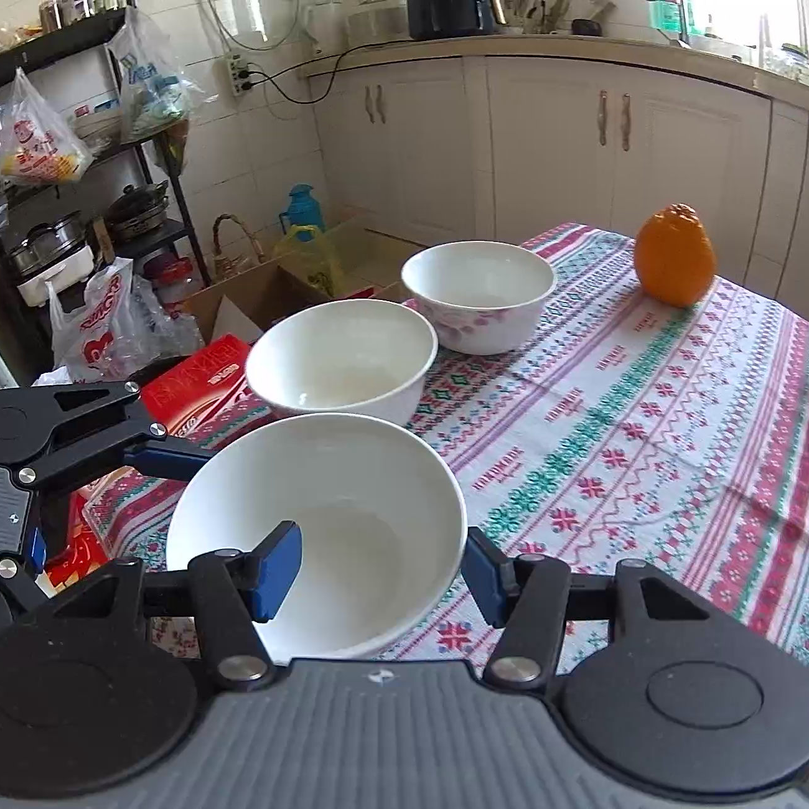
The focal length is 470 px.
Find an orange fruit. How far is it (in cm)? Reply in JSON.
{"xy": [674, 254], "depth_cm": 31.7}
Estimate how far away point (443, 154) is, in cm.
124.0
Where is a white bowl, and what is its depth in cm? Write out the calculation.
Location: (360, 355)
Endpoints: (252, 349), (429, 366)
Size in the image = √((429 - 252)² + (366 - 349)²) = 178 px
True size ≈ 10.9 cm
Distance = focal length × true size / size in the image = 470 × 10.9 / 178 = 28.8 cm
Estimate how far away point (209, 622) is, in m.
0.068
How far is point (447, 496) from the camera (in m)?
0.151
